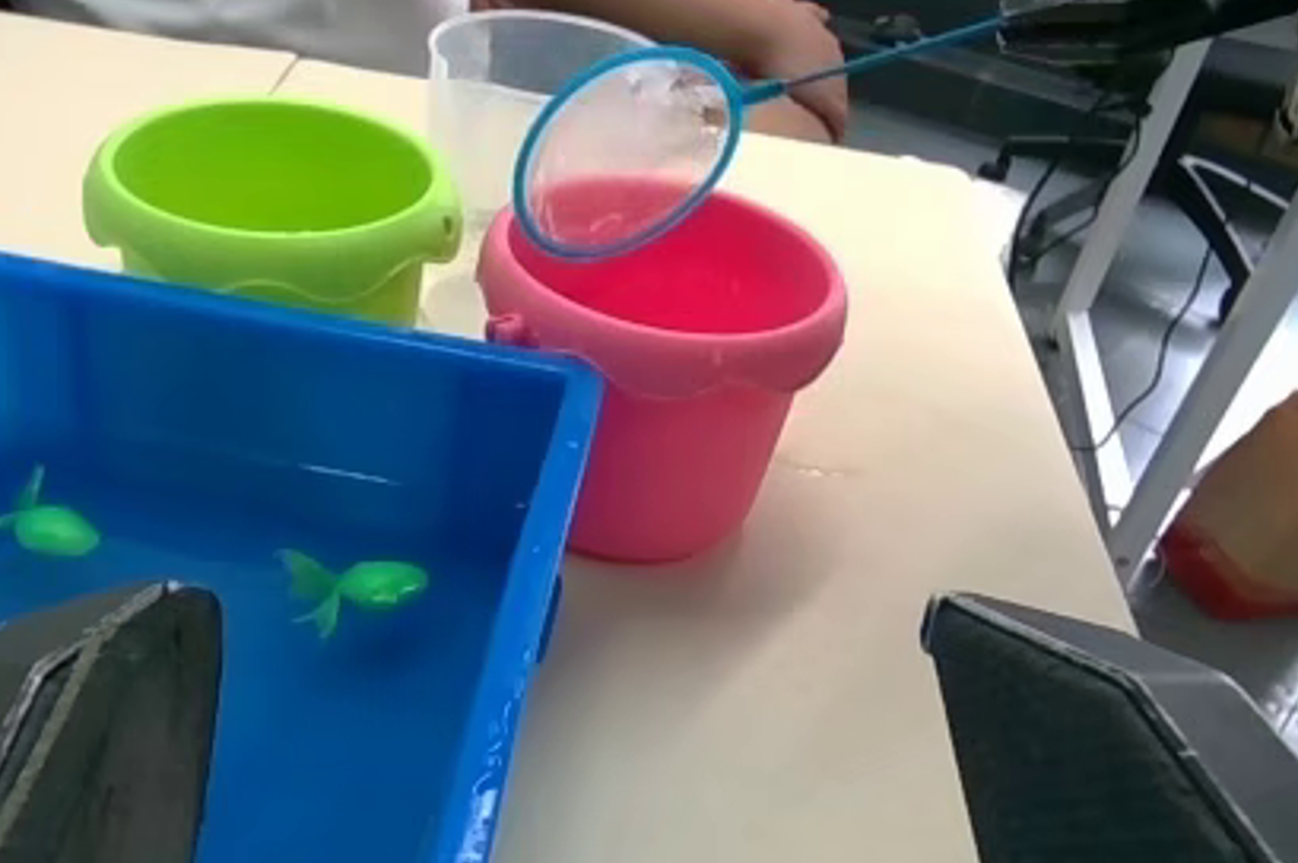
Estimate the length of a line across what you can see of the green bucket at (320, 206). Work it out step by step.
Real size ≈ 11.1 cm
Edges: (92, 162), (459, 234)
Apparent size = √((459 - 92)² + (234 - 162)²) = 374 px
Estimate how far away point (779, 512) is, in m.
0.415
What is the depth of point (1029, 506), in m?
0.435
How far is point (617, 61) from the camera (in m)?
0.359
